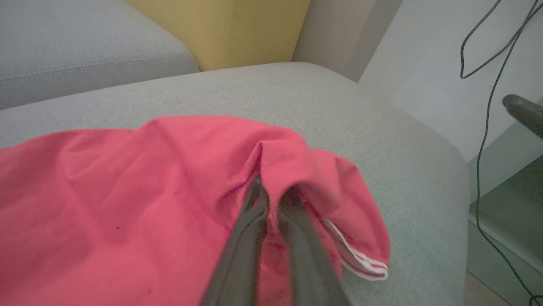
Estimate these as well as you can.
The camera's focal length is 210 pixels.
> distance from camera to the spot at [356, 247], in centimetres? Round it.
15 centimetres
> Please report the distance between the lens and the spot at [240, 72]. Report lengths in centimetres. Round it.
41 centimetres
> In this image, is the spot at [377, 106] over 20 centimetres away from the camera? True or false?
True
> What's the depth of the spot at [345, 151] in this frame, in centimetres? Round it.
30 centimetres
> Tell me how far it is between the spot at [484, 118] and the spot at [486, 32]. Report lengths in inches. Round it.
10 inches
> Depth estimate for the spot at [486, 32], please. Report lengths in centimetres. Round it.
56 centimetres
